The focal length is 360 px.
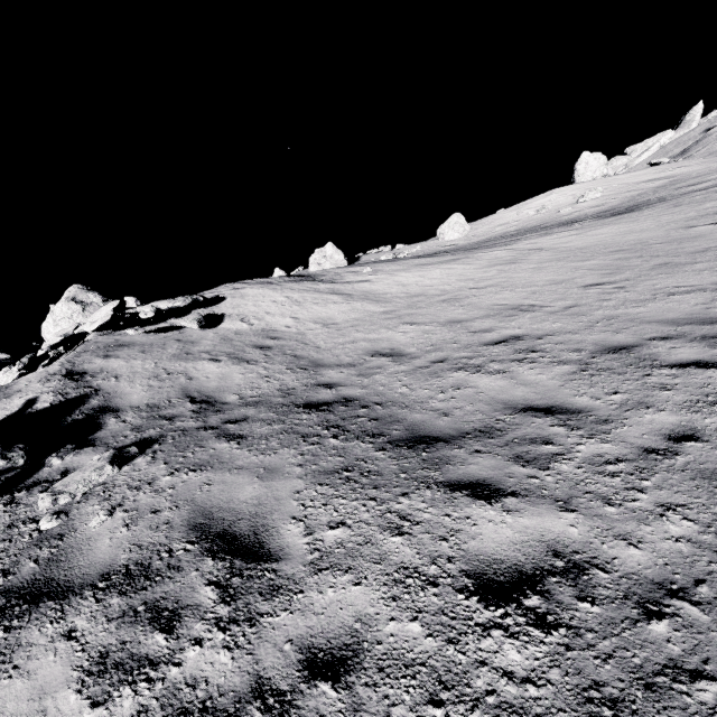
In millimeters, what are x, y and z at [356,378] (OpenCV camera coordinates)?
(-36, 416, 7613)

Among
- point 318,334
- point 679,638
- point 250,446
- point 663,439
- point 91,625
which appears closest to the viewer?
point 679,638

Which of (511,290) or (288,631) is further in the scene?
(511,290)

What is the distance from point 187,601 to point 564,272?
1343 cm

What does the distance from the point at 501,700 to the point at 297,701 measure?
1.23 m

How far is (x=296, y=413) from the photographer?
607cm

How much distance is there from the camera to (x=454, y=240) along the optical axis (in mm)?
36188

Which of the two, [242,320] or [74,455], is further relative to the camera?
[242,320]

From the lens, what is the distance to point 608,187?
3247 centimetres

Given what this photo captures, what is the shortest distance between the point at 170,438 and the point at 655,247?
1592 centimetres

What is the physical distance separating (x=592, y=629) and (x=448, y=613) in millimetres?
916

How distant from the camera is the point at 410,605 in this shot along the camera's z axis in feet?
8.75

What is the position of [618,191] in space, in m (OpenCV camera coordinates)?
(22.21, -14.28, 30.56)

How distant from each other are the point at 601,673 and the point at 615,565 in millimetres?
845

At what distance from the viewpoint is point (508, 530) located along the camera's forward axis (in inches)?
123

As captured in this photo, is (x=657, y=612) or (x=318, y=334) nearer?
(x=657, y=612)

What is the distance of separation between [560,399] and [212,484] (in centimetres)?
479

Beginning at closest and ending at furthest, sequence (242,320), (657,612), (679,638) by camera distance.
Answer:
(679,638), (657,612), (242,320)

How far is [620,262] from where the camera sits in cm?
1177

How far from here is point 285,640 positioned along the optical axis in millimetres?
2572

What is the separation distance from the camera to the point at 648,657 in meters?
2.15

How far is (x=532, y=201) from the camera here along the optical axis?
37.1 meters

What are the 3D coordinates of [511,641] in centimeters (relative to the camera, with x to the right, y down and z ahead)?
(101, 186, 236)
